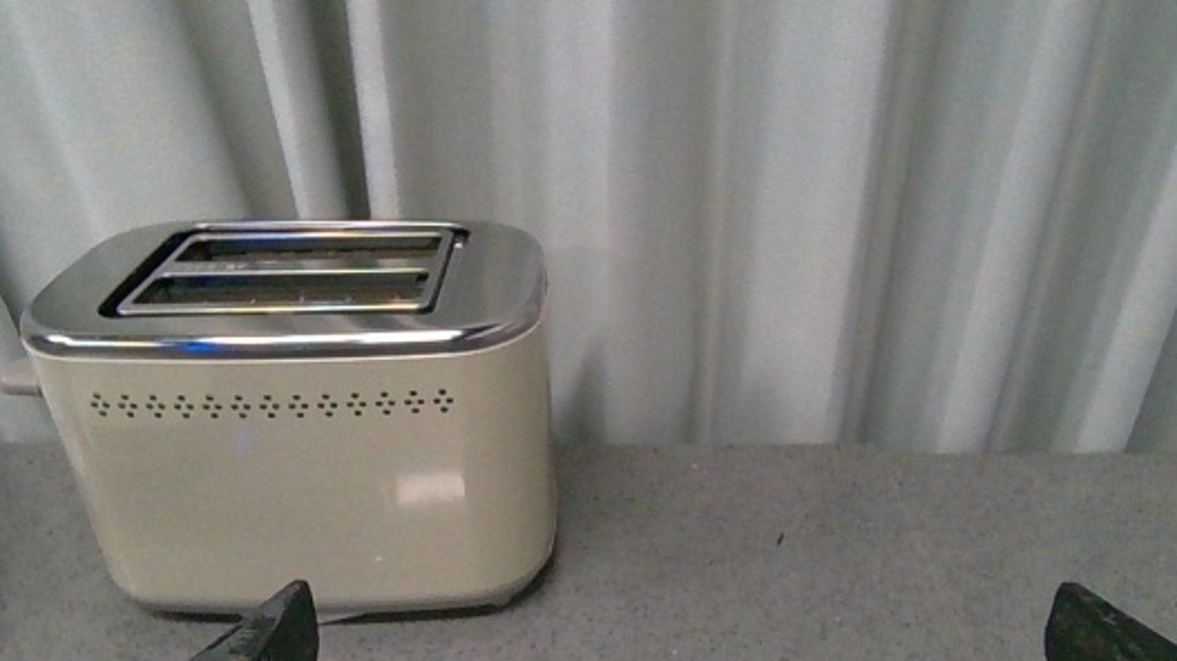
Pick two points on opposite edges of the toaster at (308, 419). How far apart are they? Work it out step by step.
True size ≈ 23.6 cm
Edges: (57, 427), (548, 412)
Apparent size = √((548 − 57)² + (427 − 412)²) = 491 px
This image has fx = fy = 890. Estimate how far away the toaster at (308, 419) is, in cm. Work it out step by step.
Depth = focal length × true size ÷ apparent size = 890 × 23.6 ÷ 491 = 42.8 cm
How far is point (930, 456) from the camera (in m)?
0.632
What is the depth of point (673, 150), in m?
0.568
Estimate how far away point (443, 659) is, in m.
0.466
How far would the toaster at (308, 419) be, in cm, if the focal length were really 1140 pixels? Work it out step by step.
Depth = focal length × true size ÷ apparent size = 1140 × 23.6 ÷ 491 = 54.8 cm
